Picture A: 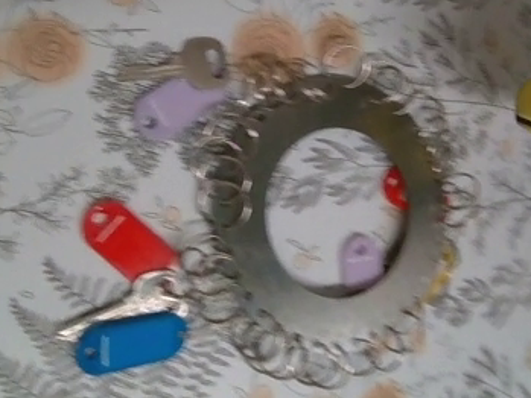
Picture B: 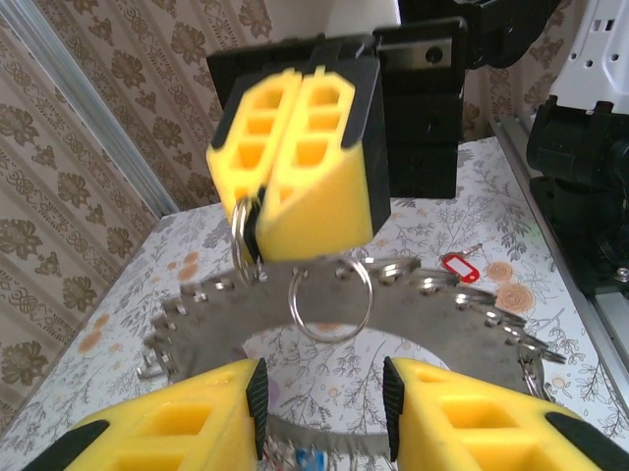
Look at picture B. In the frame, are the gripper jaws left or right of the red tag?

Left

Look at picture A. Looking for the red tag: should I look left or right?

Left

